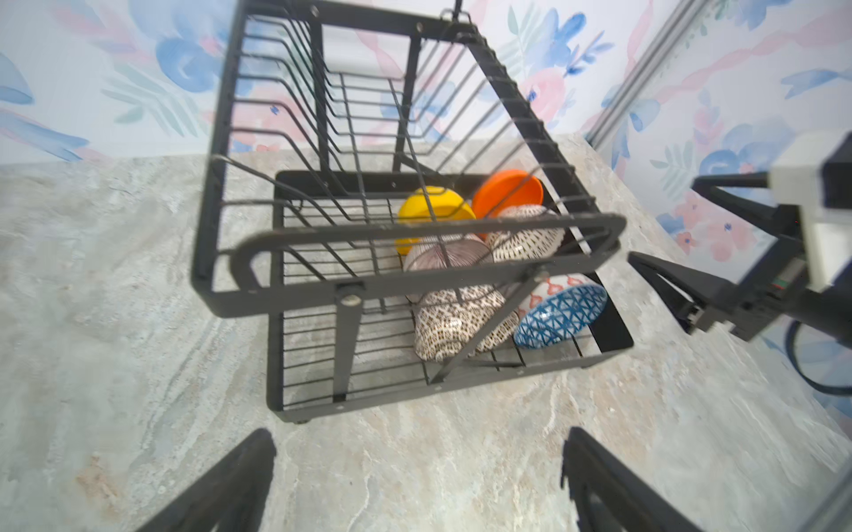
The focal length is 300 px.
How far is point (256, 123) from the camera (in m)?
0.465
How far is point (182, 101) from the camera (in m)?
0.409
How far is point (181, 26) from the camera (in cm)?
35.4
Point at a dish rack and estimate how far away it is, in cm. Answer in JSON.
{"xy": [374, 139], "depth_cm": 55.9}
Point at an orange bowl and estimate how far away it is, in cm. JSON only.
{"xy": [534, 196], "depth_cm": 46.0}
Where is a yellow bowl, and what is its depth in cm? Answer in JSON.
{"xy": [451, 207], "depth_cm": 36.7}
